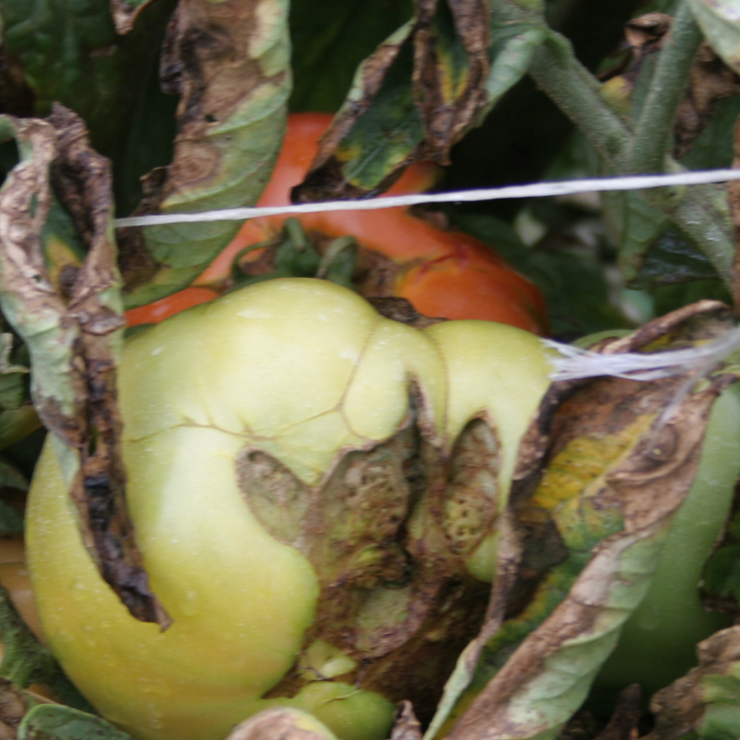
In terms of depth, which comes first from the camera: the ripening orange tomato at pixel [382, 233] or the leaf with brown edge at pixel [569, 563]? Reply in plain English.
It looks like the leaf with brown edge is nearer.
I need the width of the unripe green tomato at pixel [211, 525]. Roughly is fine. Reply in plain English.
Approximately 74 mm.
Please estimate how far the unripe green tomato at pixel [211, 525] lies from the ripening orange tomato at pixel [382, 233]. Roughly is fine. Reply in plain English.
About 80 mm.
